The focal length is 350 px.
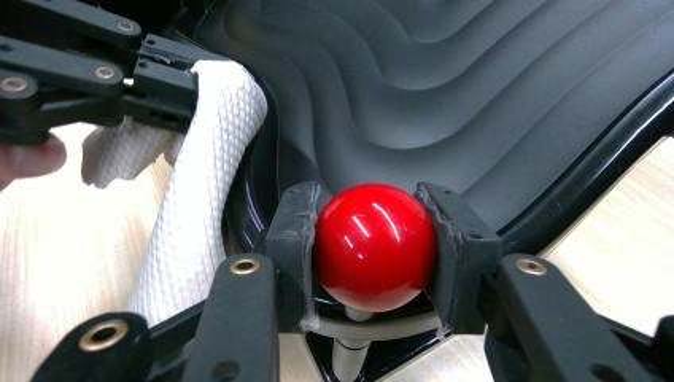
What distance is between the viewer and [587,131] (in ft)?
0.364

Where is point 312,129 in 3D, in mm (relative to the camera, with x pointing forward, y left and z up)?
(161, 11, 28)

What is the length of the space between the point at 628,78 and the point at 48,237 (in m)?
0.337

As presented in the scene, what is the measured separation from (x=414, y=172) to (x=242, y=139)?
0.208ft

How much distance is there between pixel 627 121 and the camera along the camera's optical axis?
0.342 feet

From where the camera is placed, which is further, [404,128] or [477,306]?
[404,128]

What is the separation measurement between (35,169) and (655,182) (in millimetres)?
424

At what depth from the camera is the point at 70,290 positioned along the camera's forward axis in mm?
220

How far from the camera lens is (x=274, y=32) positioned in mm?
206

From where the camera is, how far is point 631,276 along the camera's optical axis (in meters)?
0.240

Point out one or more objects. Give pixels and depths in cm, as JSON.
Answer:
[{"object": "knob", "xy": [377, 245], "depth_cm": 6.9}]

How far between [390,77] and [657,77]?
9.2cm

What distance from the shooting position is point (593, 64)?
121 millimetres

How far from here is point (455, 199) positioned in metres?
0.084

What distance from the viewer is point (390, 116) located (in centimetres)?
14.8

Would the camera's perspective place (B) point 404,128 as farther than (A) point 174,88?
Yes

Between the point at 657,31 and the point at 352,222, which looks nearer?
the point at 352,222

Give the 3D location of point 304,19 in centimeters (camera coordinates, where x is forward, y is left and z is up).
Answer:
(20.0, 1.9, 9.9)
